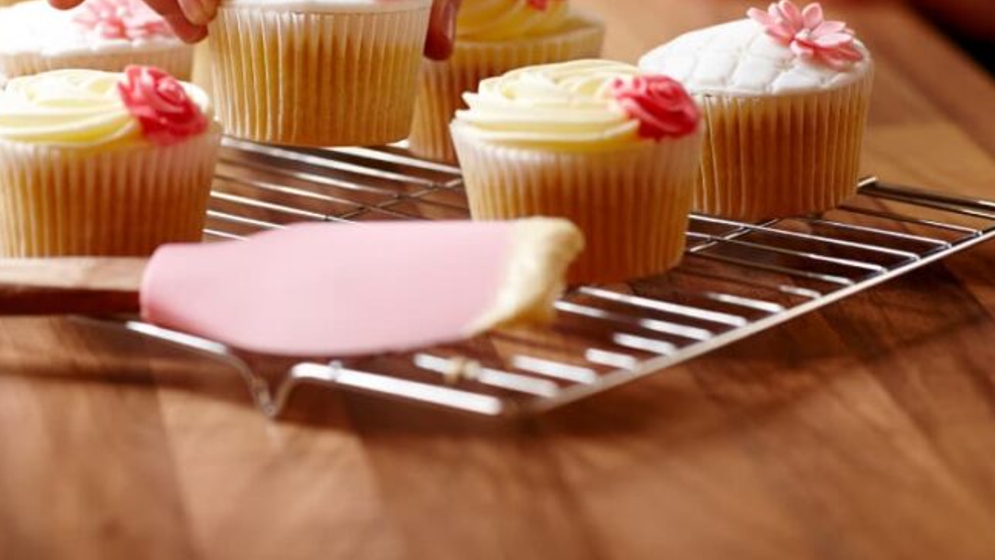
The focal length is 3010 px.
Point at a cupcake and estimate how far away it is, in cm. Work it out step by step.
Pixel: (588, 159)
Opposite edges: (465, 99), (688, 205)
Span in the image = sqrt((688 - 465)**2 + (205 - 99)**2) = 247 px
Actual span ~ 7.3 cm
Depth = focal length * actual span / span in the image = 3010 * 7.3 / 247 = 89.0 cm
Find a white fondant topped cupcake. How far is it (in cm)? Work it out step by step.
Pixel: (765, 54)
Opposite edges: (642, 62), (866, 48)
Span in the image = sqrt((866 - 642)**2 + (62 - 48)**2) = 224 px
Actual span ~ 7.1 cm
Depth = focal length * actual span / span in the image = 3010 * 7.1 / 224 = 95.4 cm
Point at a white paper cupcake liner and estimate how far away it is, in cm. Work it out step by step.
Pixel: (591, 199)
Opposite edges: (465, 171), (685, 217)
Span in the image = sqrt((685 - 465)**2 + (217 - 171)**2) = 225 px
Actual span ~ 6.6 cm
Depth = focal length * actual span / span in the image = 3010 * 6.6 / 225 = 88.3 cm
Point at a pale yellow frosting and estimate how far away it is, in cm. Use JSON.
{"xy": [71, 110], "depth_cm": 89.5}
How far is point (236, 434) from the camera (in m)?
0.80
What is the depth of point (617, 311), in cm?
87.0
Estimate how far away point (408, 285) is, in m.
0.80
